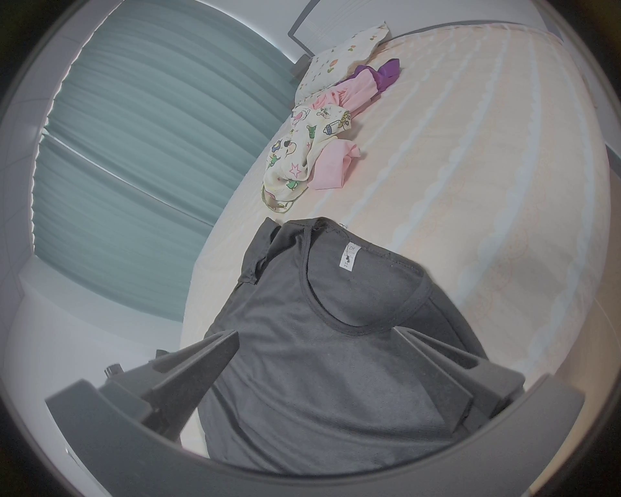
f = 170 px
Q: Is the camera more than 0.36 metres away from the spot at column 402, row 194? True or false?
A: false
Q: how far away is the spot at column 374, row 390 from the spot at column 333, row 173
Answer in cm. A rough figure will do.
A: A straight line from the spot at column 333, row 173 to the spot at column 374, row 390 would be 28 centimetres long.
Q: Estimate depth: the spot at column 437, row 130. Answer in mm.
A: In this image, the depth of the spot at column 437, row 130 is roughly 160 millimetres.
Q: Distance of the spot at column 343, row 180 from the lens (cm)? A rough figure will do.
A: The distance between the lens and the spot at column 343, row 180 is 26 centimetres.
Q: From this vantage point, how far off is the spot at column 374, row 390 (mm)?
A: The spot at column 374, row 390 is at a depth of 111 millimetres.
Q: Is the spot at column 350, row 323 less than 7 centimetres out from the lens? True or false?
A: false
